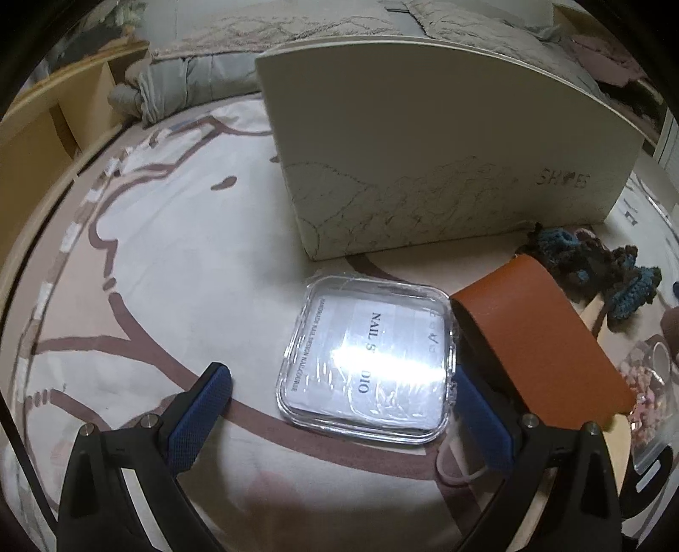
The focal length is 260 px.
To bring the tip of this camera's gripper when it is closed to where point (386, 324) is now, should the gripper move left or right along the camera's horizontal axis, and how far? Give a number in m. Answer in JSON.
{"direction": "right", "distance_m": 0.023}

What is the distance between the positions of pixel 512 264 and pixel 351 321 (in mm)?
84

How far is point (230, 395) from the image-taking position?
4.19 inches

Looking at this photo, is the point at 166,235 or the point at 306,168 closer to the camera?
the point at 306,168

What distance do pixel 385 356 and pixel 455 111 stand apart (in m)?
0.110

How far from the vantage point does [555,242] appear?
0.119 meters

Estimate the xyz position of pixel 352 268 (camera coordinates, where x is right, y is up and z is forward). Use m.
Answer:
(0.009, 0.013, 0.147)

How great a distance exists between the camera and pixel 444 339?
0.354 ft

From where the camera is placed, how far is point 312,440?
9.5 centimetres

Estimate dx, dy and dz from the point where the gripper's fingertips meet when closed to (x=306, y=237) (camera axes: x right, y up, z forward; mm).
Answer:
(-16, 63, 8)

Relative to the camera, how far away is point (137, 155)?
0.250m

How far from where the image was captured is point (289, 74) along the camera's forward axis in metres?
0.066

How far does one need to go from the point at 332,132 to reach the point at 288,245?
8.3 cm

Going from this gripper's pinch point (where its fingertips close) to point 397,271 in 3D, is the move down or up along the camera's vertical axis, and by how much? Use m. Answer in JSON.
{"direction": "up", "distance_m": 0.046}

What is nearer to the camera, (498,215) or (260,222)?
(498,215)

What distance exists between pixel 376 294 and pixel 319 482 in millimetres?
94

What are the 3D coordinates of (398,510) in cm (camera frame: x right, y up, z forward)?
(2.5, -8.8, 7.4)

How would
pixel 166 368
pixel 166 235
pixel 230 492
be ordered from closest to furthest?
pixel 230 492, pixel 166 368, pixel 166 235

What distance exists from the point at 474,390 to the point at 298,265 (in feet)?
0.369

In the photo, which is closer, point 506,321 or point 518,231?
point 506,321

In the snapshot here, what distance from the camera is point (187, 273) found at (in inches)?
5.88

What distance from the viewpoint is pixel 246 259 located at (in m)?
0.155

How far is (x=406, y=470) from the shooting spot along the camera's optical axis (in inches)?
3.33

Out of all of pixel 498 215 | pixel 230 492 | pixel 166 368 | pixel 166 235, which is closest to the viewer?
pixel 230 492

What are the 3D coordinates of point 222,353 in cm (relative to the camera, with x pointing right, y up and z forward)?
(-5.7, -3.2, 12.0)

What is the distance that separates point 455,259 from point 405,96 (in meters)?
0.098

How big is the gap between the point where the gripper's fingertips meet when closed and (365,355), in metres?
0.026
